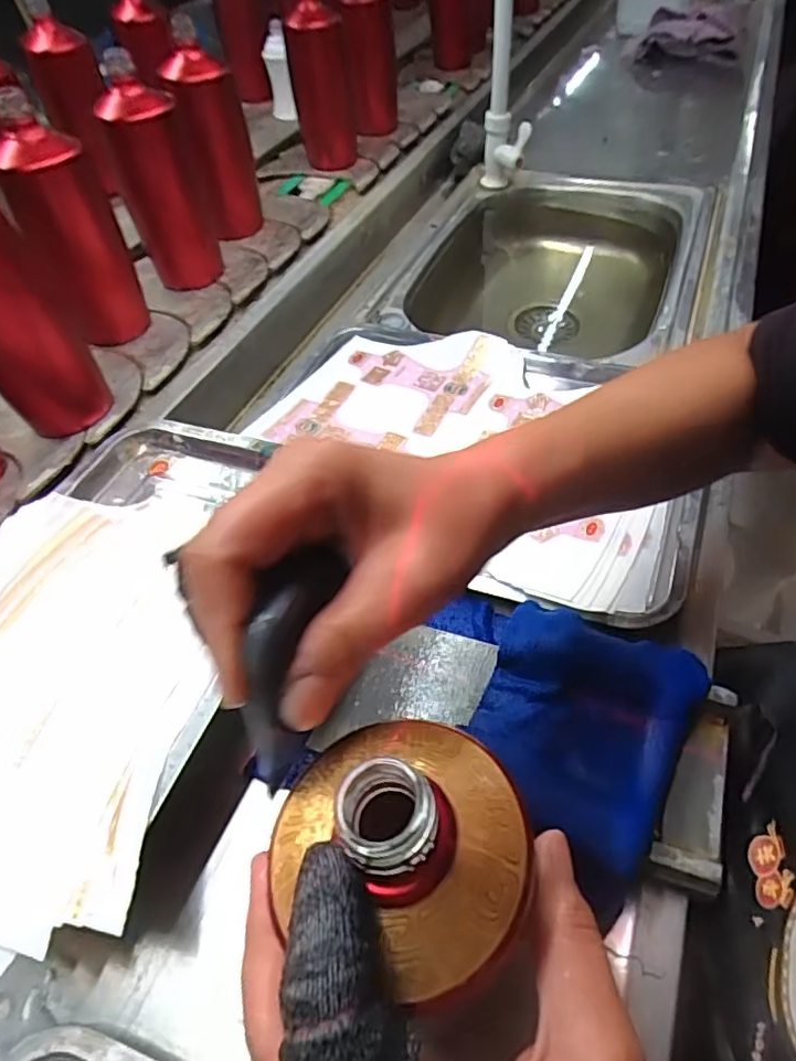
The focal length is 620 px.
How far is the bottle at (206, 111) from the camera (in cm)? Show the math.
Edge pixels: (172, 15), (253, 234)
Real span ≈ 27.1 cm
Span in the image = √((253 - 172)² + (234 - 15)²) = 233 px
Depth = focal length × real span / span in the image = 620 × 27.1 / 233 = 72.1 cm
